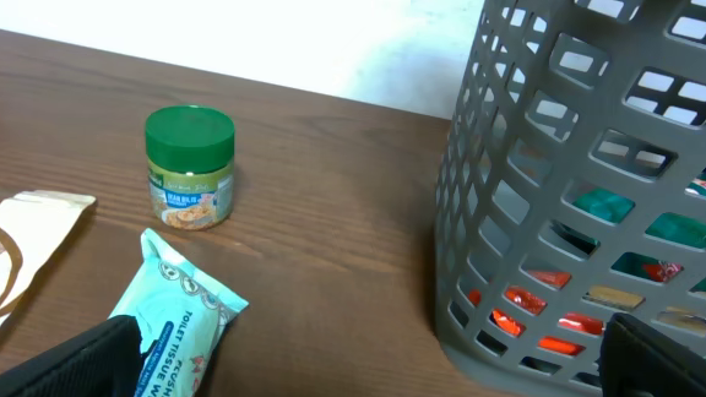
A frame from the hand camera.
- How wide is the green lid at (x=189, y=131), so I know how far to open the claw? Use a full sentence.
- Width-wise, the green lid at (x=189, y=131) comes in at 61 mm.
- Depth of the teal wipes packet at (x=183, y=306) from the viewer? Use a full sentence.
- The range from the camera to the teal wipes packet at (x=183, y=306) is 224 mm.
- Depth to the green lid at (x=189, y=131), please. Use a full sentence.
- From the viewpoint of this photo, the green lid at (x=189, y=131) is 296 mm away.
